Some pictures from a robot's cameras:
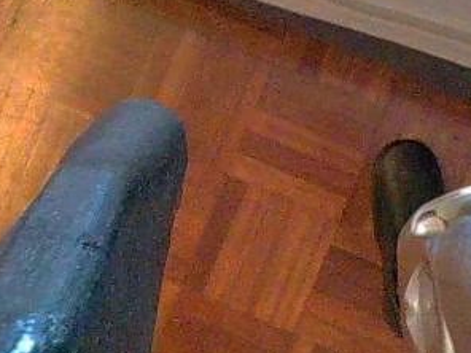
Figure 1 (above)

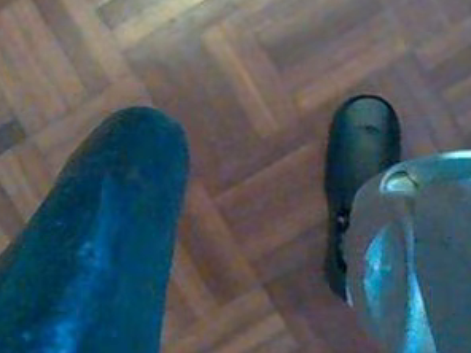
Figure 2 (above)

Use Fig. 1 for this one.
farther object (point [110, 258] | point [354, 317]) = point [354, 317]
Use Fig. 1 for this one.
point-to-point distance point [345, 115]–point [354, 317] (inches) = 8.4
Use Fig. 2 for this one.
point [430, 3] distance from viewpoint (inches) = 24.2
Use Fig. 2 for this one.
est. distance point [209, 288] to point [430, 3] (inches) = 14.6
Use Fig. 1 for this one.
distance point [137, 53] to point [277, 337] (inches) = 13.2
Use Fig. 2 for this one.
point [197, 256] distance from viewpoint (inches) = 26.9
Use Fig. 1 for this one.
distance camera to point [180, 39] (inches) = 26.3
